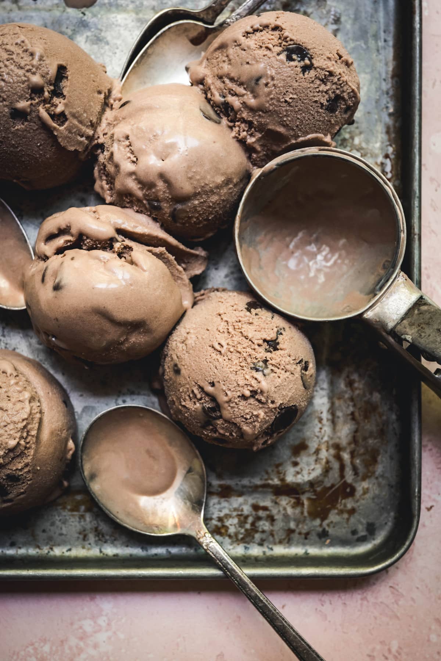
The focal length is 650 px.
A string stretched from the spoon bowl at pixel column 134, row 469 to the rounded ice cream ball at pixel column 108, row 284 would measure 7.4 cm.
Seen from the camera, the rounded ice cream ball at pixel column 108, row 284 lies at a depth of 20.4 cm.
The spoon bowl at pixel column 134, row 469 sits 23.8 cm from the camera.
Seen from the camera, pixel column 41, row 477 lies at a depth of 22.4 cm.
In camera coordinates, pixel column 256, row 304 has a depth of 22.8 cm.
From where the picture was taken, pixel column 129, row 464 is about 23.8 cm away.
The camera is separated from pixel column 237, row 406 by 21.5 cm.
